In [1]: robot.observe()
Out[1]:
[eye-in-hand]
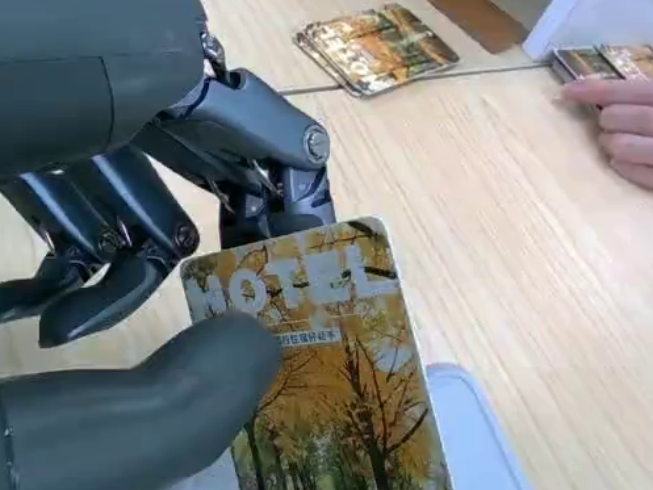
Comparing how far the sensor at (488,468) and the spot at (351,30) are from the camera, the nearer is the sensor at (488,468).
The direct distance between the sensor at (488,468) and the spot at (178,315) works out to 121 mm.
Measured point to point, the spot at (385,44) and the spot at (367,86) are 46 mm apart.
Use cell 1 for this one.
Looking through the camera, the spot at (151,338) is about 204 mm away.
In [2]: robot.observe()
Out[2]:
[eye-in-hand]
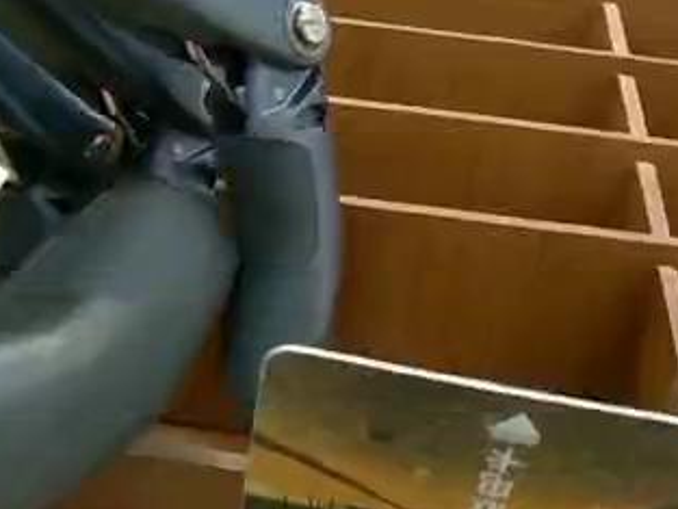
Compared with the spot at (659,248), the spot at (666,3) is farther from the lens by 52 mm.
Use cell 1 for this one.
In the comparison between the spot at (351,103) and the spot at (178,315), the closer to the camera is the spot at (178,315).
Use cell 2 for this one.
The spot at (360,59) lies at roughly 193 mm from the camera.
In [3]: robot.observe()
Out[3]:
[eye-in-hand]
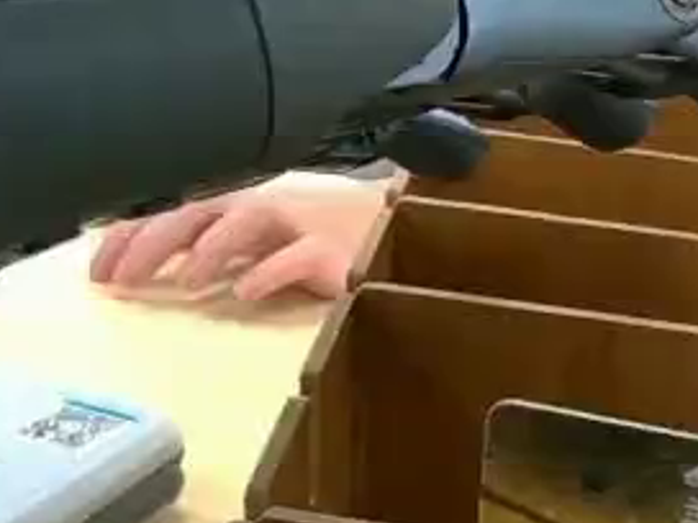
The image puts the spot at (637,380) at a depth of 182 mm.
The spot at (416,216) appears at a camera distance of 214 mm.
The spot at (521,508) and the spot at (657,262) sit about 90 mm from each other.
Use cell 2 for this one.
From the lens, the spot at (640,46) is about 207 mm away.
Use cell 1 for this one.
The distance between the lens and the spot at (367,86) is 316 mm.
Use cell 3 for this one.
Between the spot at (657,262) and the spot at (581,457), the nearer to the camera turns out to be the spot at (581,457).
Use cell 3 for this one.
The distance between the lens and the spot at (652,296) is 202 mm.
